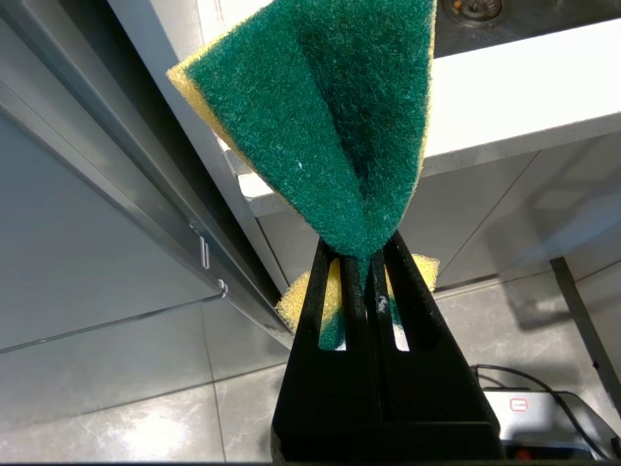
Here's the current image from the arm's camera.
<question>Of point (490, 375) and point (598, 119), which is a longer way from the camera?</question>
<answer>Point (490, 375).</answer>
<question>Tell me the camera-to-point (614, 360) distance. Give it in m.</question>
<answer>0.945 meters.</answer>
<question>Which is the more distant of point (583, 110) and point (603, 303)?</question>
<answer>Point (603, 303).</answer>
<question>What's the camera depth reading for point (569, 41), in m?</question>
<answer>0.395 meters.</answer>
